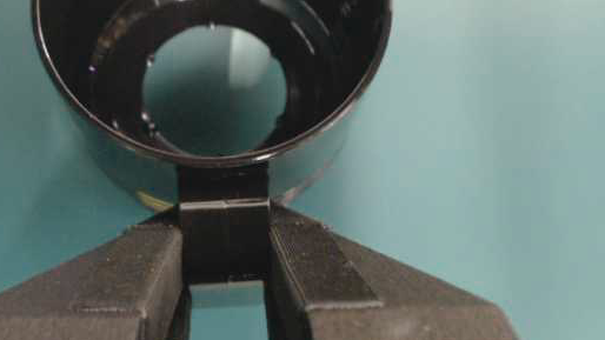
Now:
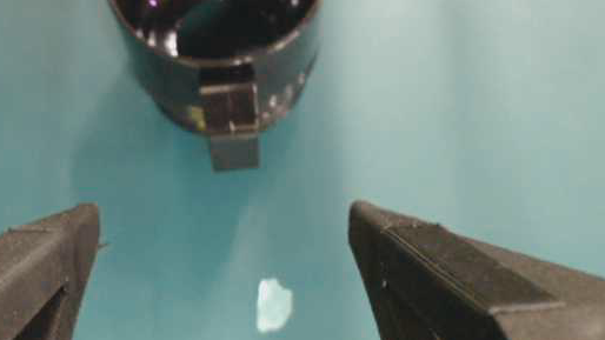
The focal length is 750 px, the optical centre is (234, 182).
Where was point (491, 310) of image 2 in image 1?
on the gripper
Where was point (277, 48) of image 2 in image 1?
moved
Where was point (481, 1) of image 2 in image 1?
out of view
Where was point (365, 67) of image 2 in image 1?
out of view
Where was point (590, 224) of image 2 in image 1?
[591, 28]
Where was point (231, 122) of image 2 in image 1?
moved
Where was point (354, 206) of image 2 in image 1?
moved
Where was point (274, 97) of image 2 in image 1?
moved
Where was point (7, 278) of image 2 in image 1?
on the gripper
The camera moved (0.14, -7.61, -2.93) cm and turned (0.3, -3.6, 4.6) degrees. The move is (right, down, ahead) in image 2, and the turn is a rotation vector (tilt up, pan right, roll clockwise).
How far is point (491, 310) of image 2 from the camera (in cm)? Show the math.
Same point in image 1: it moves with the camera, so can't triangulate
Depth ~ 9.8 cm
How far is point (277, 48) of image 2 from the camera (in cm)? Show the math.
Same point in image 1: it moved, so can't triangulate
Depth ~ 22.8 cm
